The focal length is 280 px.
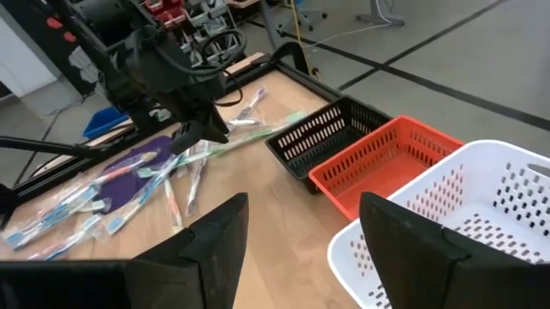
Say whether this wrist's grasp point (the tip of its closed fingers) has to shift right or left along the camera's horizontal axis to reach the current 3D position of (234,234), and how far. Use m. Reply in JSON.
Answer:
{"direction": "left", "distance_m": 0.023}

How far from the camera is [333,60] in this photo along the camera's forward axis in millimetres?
2652

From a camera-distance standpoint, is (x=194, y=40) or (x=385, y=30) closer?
(x=194, y=40)

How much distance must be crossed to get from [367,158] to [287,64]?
1.388ft

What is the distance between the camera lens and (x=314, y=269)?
0.31m

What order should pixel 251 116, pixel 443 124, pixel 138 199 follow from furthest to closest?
pixel 443 124 → pixel 251 116 → pixel 138 199

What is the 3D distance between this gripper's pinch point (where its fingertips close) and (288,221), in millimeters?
273

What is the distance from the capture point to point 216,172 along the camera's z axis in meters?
0.50

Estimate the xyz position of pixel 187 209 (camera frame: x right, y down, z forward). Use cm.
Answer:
(-14.3, 8.5, 45.2)

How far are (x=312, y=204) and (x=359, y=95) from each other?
1856 millimetres

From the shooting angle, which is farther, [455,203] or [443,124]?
[443,124]

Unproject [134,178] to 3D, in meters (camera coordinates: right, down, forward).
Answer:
(-0.293, 0.045, 0.575)

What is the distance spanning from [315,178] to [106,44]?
1.032 feet

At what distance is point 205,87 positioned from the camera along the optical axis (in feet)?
1.37

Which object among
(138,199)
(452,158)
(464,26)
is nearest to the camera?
(452,158)

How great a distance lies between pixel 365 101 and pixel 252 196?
175.7cm

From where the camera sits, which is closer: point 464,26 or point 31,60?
point 464,26

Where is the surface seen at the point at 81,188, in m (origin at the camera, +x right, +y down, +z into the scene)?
(-0.418, 0.068, 0.595)

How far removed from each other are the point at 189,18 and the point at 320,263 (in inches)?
85.46

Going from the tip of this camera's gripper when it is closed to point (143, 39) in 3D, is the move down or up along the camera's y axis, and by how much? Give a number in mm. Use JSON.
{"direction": "up", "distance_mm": 154}

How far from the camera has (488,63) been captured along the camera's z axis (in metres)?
1.85

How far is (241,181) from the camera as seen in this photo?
463mm

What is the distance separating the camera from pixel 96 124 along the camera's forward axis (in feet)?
7.43

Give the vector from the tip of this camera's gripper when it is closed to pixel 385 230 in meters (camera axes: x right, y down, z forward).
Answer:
(0.023, 0.004, -0.024)

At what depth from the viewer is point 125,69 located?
0.34 m

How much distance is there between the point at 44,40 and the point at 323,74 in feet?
11.28

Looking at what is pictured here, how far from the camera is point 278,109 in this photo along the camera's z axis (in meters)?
0.60
